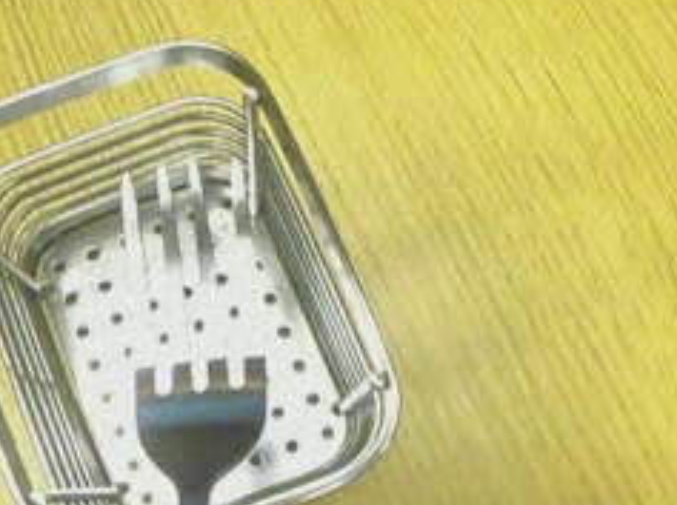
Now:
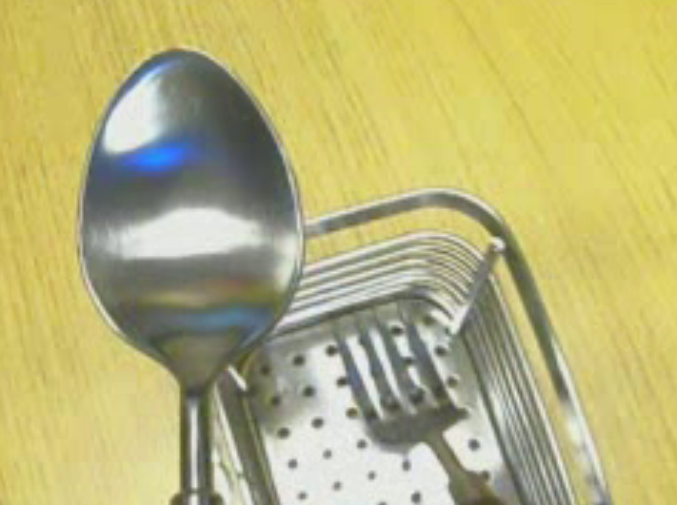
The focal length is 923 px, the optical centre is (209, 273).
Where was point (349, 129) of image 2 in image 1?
[141, 17]
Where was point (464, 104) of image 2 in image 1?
out of view
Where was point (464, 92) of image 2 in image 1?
out of view
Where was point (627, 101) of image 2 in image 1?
out of view
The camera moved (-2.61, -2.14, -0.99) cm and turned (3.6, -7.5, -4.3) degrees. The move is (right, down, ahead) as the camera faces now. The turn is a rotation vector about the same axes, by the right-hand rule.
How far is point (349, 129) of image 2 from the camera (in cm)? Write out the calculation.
Match in image 1: (141, 17)
Lens distortion: too large to triangulate
Depth by eye: about 31.7 cm
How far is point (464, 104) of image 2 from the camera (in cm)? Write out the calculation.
Match in image 1: out of view, so can't triangulate
Depth by eye: about 31.2 cm
